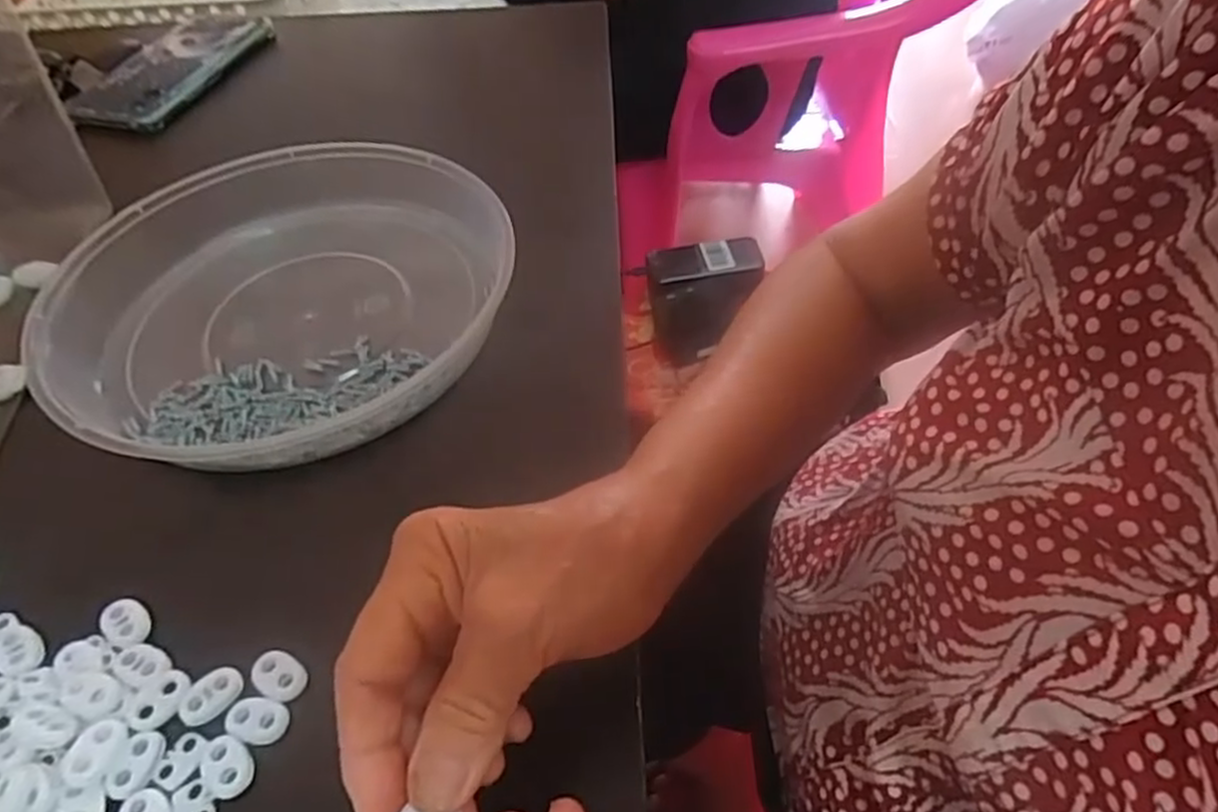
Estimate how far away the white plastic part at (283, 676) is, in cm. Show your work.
Opposite edges: (258, 657), (298, 695)
Actual size across the view: about 2.2 cm
Apparent size = sqrt((298 - 258)^2 + (695 - 657)^2) = 55 px
Focal length: about 750 px
Depth = focal length * actual size / apparent size = 750 * 2.2 / 55 = 30.0 cm
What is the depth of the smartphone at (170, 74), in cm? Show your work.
Opposite edges: (105, 128), (262, 17)
Actual size across the view: about 15.3 cm
Apparent size = sqrt((262 - 105)^2 + (128 - 17)^2) = 192 px
Depth = focal length * actual size / apparent size = 750 * 15.3 / 192 = 59.8 cm
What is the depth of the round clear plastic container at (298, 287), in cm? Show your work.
Opposite edges: (26, 373), (514, 250)
Actual size across the view: about 27.6 cm
Apparent size = sqrt((514 - 26)^2 + (373 - 250)^2) = 503 px
Depth = focal length * actual size / apparent size = 750 * 27.6 / 503 = 41.2 cm
